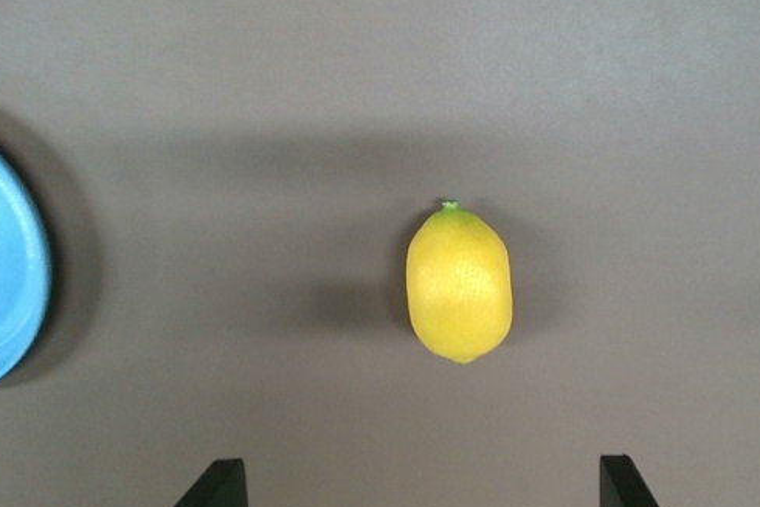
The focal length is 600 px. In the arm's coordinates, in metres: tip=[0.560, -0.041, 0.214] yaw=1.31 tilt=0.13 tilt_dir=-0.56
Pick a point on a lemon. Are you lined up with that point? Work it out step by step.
Lemon: pixel (458, 282)
Going straight down, the gripper lands at: (451, 289)
Gap right in the image ≈ 0.003 m
Gap up in the image ≈ 0.003 m
Image right, in the arm's axes = (cos(yaw), sin(yaw)) = (cos(1.31), sin(1.31)) = (0.258, 0.966)
Image up, in the arm's axes = (-sin(yaw), cos(yaw)) = (-0.966, 0.258)
Move = gap right × image right + gap up × image up = 0.003 × (0.258, 0.966) + 0.003 × (-0.966, 0.258) = (-0.002, 0.004) m
New position = tip + move = (0.560, -0.041) + (-0.002, 0.004) = (0.558, -0.037) m
Distance to move = √((-0.002)² + 0.004²) = 0.004 m
Lined up (within 0.02 m)? 0.004 < 0.02, so yes
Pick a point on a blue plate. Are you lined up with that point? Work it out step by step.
Blue plate: pixel (6, 255)
Going straight down, the gripper lands at: (451, 289)
Gap right in the image ≈ -0.279 m
Gap up in the image ≈ 0.006 m
Image right, in the arm's axes = (cos(yaw), sin(yaw)) = (cos(1.31), sin(1.31)) = (0.258, 0.966)
Image up, in the arm's axes = (-sin(yaw), cos(yaw)) = (-0.966, 0.258)
Move = gap right × image right + gap up × image up = -0.279 × (0.258, 0.966) + 0.006 × (-0.966, 0.258) = (-0.078, -0.268) m
New position = tip + move = (0.560, -0.041) + (-0.078, -0.268) = (0.482, -0.309) m
Distance to move = √((-0.078)² + (-0.268)²) = 0.279 m
Lined up (within 0.02 m)? 0.279 ≥ 0.02, so no
